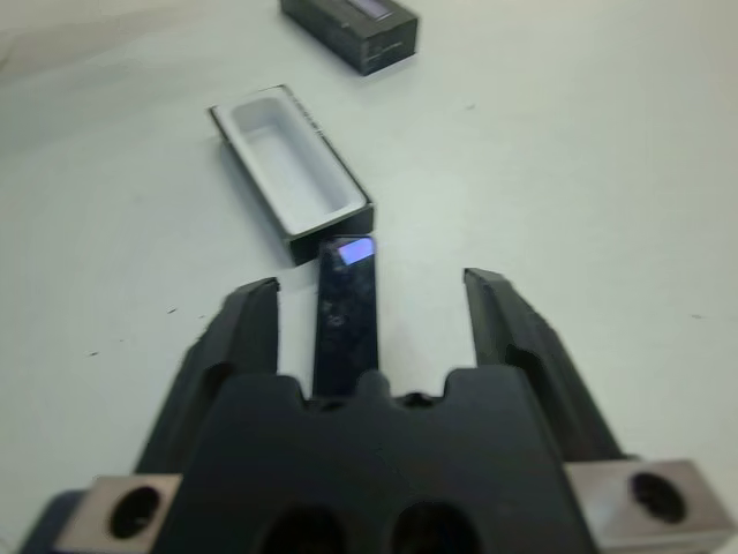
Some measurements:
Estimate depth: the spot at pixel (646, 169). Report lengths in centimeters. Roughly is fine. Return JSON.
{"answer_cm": 23}
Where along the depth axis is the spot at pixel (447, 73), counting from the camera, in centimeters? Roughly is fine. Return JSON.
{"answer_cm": 26}
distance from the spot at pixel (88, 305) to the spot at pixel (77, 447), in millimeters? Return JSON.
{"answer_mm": 65}
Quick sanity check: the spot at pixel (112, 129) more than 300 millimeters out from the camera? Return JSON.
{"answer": false}
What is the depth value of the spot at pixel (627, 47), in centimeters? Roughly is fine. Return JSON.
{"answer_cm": 31}
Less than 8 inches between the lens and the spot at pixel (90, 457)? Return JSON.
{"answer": true}
